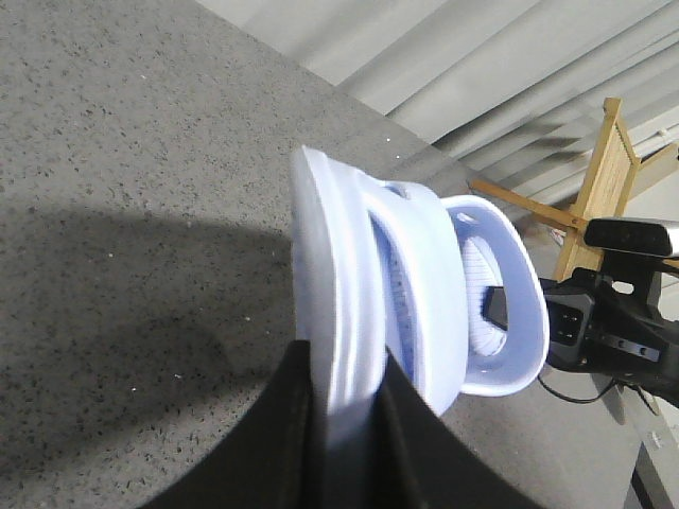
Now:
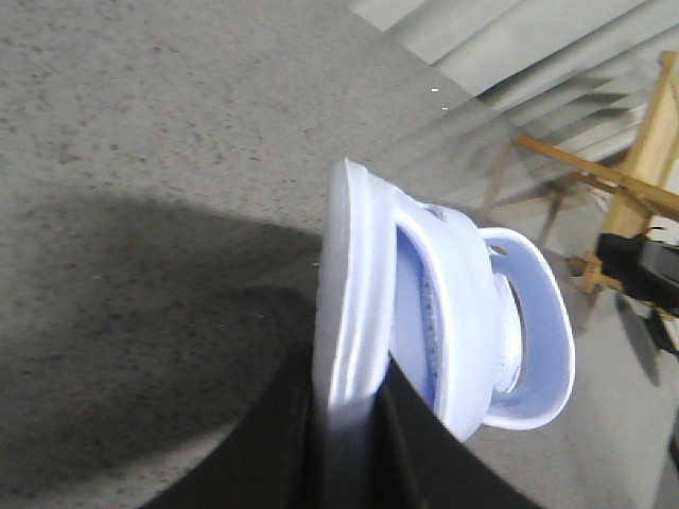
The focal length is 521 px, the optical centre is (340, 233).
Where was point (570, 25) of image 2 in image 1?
[516, 78]
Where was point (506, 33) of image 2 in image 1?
[456, 85]
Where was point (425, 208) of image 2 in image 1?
moved
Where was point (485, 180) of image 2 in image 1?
hidden
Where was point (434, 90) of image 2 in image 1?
[389, 140]
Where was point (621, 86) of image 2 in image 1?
[572, 130]
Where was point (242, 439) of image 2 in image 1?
on the gripper
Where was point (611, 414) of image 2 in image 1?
[573, 455]
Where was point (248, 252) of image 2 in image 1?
[181, 313]
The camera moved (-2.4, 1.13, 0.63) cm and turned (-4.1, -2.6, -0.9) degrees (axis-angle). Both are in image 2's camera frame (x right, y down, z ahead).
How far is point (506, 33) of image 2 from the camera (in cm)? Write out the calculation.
Match in image 1: (456, 85)
Lens distortion: small
With the camera's turn undone = (456, 85) rotated by (4.1, 2.6, 0.9) degrees = (487, 44)
Parallax in x = 487 − 506 = -19 px
Pixels from centre = 487 − 340 = 147 px
Depth = (focal length × move right − pixels from centre × move ahead) ÷ parallax = (521 × (-2.4) − 147 × 0.63) ÷ (-19) = (-1250.4 − 92.61) ÷ (-19) = -1343.01 ÷ (-19) = 70.7 cm
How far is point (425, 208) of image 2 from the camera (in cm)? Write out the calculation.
Match in image 1: it moved, so can't triangulate
Depth ≈ 18.1 cm
